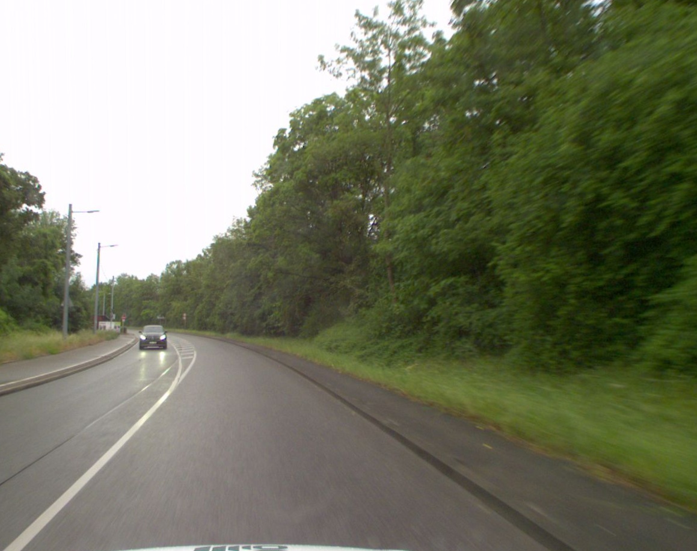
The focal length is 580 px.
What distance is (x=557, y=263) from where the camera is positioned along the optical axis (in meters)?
13.3

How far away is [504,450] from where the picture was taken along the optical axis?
6.90 meters

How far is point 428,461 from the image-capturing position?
6.60 metres

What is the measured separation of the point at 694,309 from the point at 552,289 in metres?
2.73

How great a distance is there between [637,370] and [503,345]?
6.46 metres

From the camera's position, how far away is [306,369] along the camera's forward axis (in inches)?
751

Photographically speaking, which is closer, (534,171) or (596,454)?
(596,454)

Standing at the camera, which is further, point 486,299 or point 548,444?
point 486,299

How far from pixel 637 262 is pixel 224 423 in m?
8.76

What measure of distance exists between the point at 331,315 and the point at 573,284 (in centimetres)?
2598

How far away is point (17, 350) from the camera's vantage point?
21.1 m

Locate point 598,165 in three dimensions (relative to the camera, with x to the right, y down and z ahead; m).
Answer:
(4.62, -2.03, 12.68)

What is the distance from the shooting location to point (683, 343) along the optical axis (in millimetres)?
10262

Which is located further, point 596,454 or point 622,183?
point 622,183

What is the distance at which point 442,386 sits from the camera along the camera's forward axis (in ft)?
34.4

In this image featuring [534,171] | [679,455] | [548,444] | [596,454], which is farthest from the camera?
[534,171]

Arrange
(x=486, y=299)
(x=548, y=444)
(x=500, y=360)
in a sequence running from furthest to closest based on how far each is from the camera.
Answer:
1. (x=486, y=299)
2. (x=500, y=360)
3. (x=548, y=444)

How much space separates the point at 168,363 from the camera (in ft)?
77.3

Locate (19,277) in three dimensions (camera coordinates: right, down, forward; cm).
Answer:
(-2708, 1, 4385)

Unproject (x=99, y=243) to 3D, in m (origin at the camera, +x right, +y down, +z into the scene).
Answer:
(-23.45, -3.03, 51.64)

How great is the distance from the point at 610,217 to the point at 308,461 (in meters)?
8.62

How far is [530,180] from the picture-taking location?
13.5 meters

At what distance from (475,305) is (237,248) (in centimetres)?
4428
